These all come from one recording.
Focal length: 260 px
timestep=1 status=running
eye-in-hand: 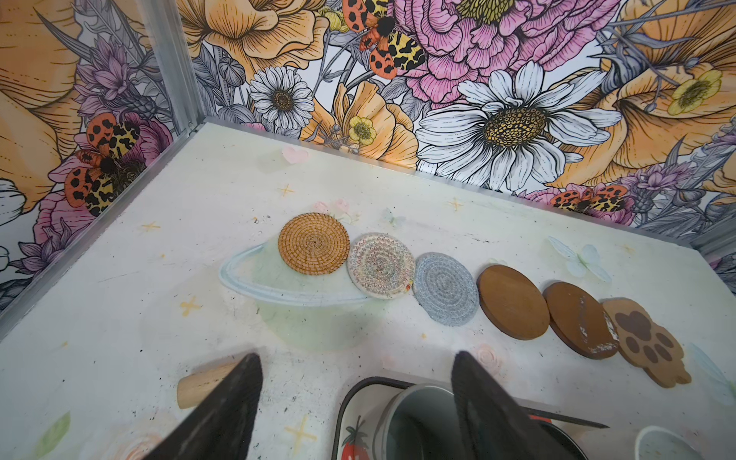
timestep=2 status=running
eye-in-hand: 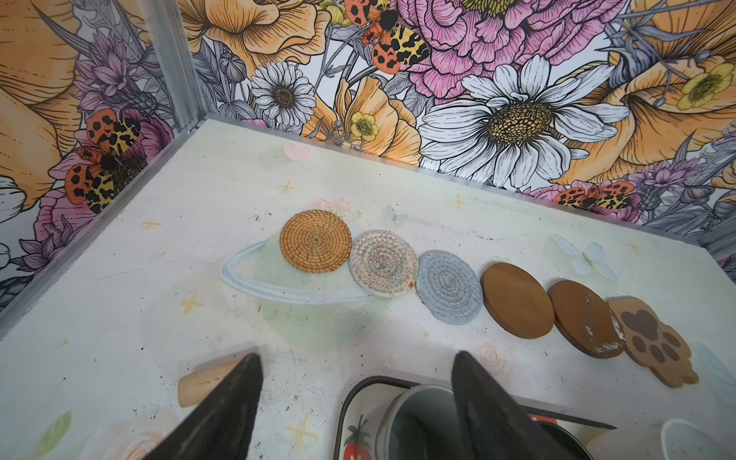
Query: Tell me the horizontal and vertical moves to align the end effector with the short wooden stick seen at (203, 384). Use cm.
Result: 14.6 centimeters left, 15.2 centimeters down.
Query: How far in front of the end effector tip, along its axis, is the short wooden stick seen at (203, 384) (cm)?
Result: 9.5 centimeters.
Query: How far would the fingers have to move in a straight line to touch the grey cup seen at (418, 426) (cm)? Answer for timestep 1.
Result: 22.9 centimeters.
